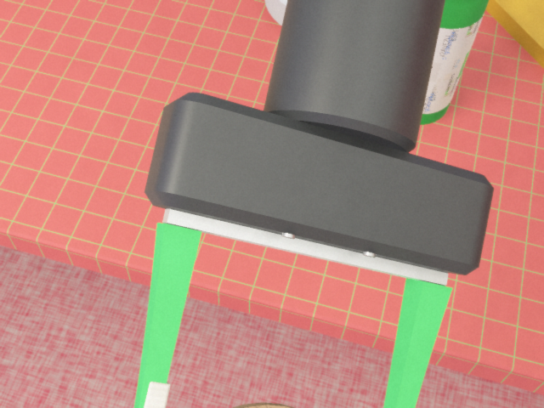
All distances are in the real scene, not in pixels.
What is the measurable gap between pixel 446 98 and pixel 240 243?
209mm

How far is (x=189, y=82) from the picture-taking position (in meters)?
0.638

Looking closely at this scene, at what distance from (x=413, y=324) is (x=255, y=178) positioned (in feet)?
0.306

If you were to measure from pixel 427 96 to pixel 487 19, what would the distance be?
0.156 metres

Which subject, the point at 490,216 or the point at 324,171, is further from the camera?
the point at 490,216

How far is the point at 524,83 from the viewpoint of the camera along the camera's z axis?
0.653m

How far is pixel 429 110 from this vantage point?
0.607 meters

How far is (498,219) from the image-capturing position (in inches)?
22.69

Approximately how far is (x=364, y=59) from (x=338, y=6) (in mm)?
22

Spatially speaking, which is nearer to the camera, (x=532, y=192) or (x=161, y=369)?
(x=161, y=369)

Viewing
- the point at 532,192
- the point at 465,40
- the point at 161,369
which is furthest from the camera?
the point at 532,192

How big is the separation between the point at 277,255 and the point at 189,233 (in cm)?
29.1

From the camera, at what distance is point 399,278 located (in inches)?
21.49

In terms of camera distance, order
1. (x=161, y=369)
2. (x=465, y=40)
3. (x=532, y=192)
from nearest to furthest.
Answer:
(x=161, y=369), (x=465, y=40), (x=532, y=192)

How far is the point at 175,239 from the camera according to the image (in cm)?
26.3

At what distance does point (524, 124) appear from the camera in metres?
0.628

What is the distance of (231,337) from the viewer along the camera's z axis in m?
1.379

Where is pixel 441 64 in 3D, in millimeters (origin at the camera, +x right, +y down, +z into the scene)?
(130, -107, 560)

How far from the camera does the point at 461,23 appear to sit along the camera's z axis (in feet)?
1.722

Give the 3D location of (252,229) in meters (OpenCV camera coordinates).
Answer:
(-0.008, 0.009, 0.276)

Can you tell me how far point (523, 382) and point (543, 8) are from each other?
37.0 centimetres

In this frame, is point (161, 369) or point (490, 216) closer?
point (161, 369)

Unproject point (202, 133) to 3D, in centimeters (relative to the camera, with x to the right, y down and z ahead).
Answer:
(-2.4, -2.5, 25.4)
